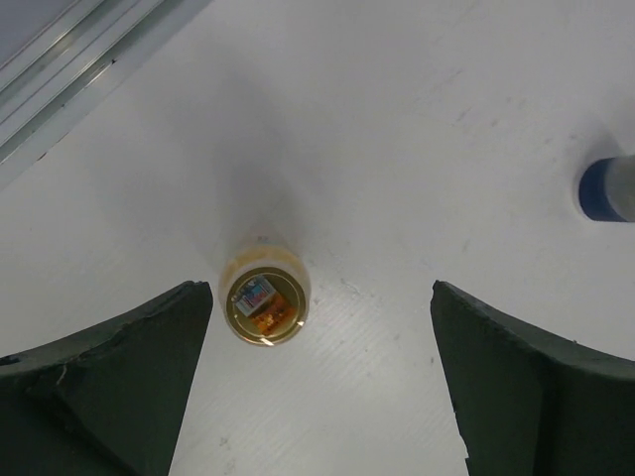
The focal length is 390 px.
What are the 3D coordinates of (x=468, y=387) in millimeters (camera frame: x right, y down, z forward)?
(43, 41, 109)

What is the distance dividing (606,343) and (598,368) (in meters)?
0.329

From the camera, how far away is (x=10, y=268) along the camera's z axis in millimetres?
243

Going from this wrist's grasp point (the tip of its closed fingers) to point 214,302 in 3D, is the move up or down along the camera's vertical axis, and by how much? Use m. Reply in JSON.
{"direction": "down", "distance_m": 0.024}

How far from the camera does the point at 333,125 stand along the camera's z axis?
0.882ft

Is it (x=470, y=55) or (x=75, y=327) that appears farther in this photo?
(x=470, y=55)

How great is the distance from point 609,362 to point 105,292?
26.6 cm

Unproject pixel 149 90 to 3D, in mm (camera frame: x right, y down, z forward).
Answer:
(-108, -97, 247)

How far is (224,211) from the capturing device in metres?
0.261

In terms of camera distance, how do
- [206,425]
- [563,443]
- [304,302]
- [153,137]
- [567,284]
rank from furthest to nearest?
[567,284]
[206,425]
[153,137]
[304,302]
[563,443]

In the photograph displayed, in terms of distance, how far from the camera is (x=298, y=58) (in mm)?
261

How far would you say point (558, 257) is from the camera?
0.309 metres

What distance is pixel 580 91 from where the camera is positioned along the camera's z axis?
0.299 m

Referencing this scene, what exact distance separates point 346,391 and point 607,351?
0.228 metres

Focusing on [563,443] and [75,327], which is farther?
[75,327]

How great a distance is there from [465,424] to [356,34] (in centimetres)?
25.0

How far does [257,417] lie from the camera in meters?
0.279

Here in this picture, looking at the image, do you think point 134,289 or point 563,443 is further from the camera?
point 134,289

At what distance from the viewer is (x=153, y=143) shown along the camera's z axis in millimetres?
250

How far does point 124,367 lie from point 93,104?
0.218 m

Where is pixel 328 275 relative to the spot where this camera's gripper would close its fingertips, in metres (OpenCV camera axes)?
(0.008, 0.006, 0.129)

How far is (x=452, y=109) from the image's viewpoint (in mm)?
282

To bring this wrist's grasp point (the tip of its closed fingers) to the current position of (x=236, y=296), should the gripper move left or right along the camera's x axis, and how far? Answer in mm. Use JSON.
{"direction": "left", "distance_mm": 36}

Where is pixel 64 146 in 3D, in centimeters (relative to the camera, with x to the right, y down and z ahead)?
(-15.9, -6.0, 24.1)

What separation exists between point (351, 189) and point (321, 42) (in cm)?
10.2

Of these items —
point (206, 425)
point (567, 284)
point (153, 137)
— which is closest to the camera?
point (153, 137)

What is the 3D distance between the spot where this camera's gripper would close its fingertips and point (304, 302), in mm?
34
